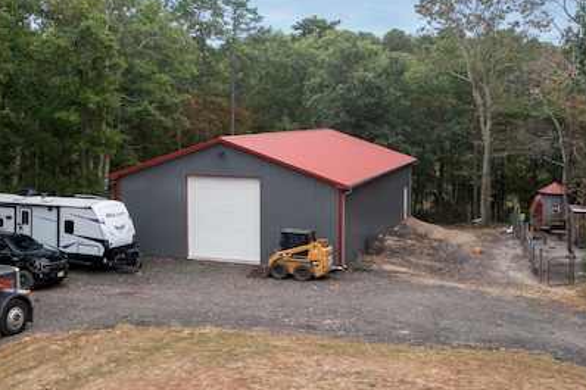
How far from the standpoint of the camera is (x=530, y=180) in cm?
4998

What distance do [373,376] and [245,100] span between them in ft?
123

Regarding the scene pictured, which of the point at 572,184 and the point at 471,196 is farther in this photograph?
the point at 471,196

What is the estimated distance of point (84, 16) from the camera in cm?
2442

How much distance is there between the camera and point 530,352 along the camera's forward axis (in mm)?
12592

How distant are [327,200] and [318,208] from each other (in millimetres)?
391

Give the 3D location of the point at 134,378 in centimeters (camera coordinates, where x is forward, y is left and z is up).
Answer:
(936, 233, -271)

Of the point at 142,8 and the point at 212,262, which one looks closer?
the point at 212,262

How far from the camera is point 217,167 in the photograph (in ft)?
71.7

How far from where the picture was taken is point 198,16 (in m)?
41.8

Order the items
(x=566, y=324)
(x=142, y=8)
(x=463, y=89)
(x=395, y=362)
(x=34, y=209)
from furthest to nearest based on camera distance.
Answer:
(x=463, y=89), (x=142, y=8), (x=34, y=209), (x=566, y=324), (x=395, y=362)

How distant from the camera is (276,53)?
151ft

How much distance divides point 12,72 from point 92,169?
5.79m

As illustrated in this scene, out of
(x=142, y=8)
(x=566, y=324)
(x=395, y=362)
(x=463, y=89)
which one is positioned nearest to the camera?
(x=395, y=362)

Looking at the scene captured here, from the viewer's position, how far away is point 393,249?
1003 inches

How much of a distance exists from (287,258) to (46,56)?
12.8 meters

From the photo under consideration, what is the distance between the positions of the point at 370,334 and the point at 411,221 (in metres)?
21.0

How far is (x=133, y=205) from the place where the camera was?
75.3 ft

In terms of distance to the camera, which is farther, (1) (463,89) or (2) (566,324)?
(1) (463,89)

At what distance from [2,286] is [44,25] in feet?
53.2

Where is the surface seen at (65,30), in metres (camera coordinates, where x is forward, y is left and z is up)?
(24.17, 8.79, 6.39)

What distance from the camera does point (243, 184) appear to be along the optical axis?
2173 centimetres

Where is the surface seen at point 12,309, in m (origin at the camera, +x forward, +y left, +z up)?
(12.89, 5.80, -2.39)
